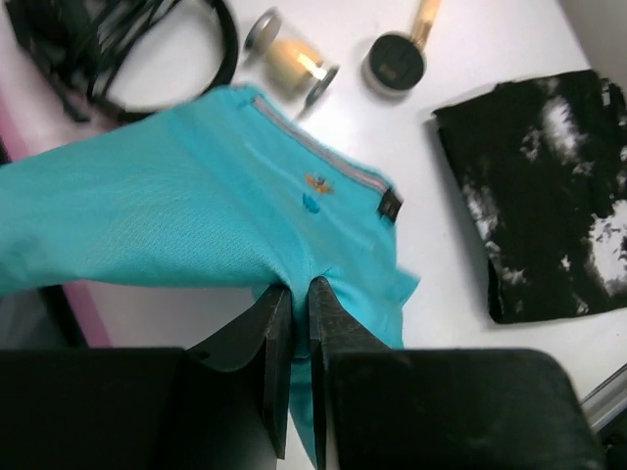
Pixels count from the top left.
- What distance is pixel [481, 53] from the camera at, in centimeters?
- It's 45.9 centimeters away.
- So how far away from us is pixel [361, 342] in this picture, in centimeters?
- About 8.2 centimeters.
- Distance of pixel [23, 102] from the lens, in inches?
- I'd estimate 12.8 inches.
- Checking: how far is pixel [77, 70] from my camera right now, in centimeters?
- About 30.2 centimeters from the camera.
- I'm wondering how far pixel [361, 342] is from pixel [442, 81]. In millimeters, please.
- Around 433 millimeters, point to point.
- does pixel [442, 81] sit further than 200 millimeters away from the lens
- Yes
